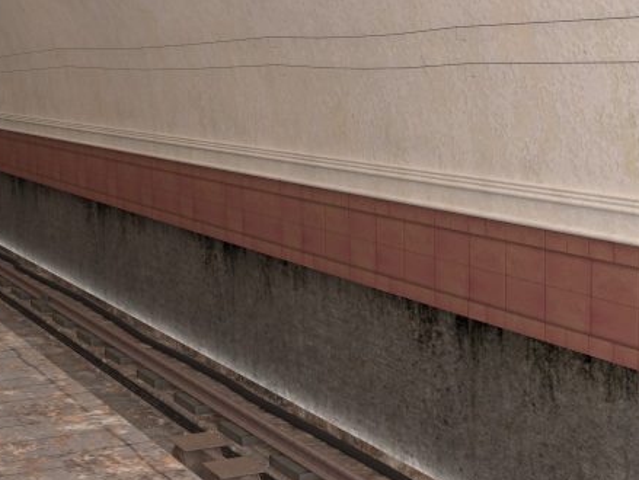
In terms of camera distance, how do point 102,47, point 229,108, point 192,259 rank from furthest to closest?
point 102,47
point 192,259
point 229,108

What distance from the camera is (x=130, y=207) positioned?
47.5 ft

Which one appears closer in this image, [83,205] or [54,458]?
[54,458]

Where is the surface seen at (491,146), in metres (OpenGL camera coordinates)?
(1.05, 0.58, -8.13)

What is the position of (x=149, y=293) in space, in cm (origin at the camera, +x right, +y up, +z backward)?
(-192, -60, -1444)

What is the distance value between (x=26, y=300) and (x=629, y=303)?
10.6m

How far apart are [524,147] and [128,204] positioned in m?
7.51

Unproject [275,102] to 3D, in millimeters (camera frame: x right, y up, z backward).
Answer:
(-366, 1148, -10761)

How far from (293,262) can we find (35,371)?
10.5 ft

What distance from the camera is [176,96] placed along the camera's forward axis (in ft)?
41.9

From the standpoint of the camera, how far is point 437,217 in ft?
28.8

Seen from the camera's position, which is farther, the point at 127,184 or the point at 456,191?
the point at 127,184

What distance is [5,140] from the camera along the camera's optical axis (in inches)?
773

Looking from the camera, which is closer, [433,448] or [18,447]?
[18,447]

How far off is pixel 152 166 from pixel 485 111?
6291 mm

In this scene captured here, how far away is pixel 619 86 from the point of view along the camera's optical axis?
696 cm

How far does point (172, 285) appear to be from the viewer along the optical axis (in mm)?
13746

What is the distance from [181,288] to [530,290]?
6.21 metres

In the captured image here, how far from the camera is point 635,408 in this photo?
7.35 metres

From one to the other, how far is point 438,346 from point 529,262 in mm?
1389

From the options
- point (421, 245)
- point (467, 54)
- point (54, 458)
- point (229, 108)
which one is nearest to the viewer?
point (54, 458)

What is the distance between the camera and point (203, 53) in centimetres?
1183

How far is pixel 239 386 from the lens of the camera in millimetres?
11708
